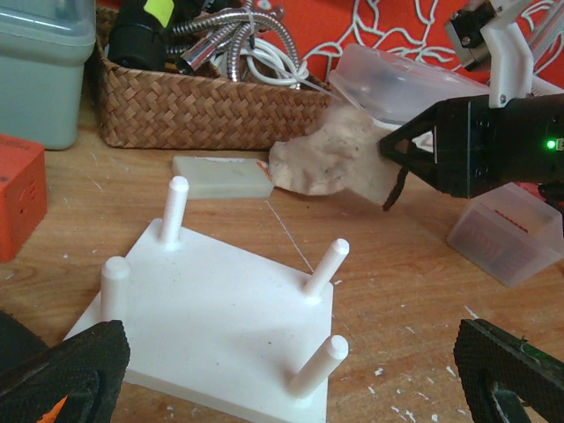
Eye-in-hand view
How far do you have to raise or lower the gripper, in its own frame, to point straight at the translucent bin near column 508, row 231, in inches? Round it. For the arm to point straight at the translucent bin near column 508, row 231, its up/down shift in the gripper's frame is 4 inches down.
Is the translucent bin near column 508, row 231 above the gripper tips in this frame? Yes.
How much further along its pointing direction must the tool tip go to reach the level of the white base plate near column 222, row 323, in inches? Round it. That'd be 4 inches.
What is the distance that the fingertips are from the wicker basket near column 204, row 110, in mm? Around 309 millimetres to the wicker basket near column 204, row 110.
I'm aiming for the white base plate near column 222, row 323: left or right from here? Confirmed: left.
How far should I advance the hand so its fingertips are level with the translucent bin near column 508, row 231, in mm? 273 millimetres more.
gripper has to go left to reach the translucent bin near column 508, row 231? no
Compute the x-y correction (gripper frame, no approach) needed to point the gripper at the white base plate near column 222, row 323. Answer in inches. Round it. Move the gripper 2 inches left and 4 inches down.
